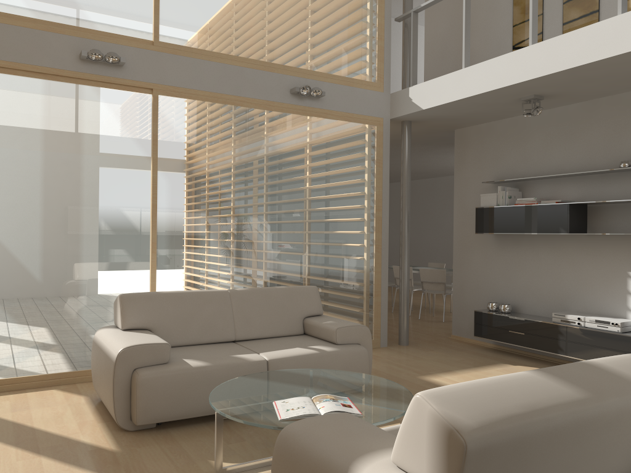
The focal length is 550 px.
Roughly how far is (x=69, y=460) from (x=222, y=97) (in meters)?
3.53

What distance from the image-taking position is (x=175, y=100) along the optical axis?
203 inches

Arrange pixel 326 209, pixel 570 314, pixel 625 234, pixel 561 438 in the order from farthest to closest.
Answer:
1. pixel 326 209
2. pixel 570 314
3. pixel 625 234
4. pixel 561 438

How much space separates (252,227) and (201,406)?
2275 millimetres

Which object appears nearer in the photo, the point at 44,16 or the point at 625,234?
the point at 44,16

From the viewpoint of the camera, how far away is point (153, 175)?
16.6ft

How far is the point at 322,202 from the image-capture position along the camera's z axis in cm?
601

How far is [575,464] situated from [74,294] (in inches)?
165

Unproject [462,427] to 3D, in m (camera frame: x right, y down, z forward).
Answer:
(0.41, 0.53, 1.52)

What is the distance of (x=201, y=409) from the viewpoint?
3.68m

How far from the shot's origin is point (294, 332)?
4.76 meters

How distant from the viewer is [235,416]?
9.27 ft

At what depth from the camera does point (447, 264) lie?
12445 millimetres

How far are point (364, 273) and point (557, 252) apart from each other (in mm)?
2077

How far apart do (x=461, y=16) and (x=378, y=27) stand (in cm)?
134

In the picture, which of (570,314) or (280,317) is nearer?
(280,317)

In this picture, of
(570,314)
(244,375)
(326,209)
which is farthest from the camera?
(326,209)

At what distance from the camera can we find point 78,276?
4.77 m

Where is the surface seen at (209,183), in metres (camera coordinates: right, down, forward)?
(-1.03, -0.52, 5.35)

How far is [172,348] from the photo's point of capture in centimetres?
418

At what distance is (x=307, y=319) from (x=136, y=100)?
2.53m

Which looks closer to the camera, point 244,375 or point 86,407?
point 244,375

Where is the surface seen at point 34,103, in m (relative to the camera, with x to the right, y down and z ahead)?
(-2.35, -1.12, 4.58)
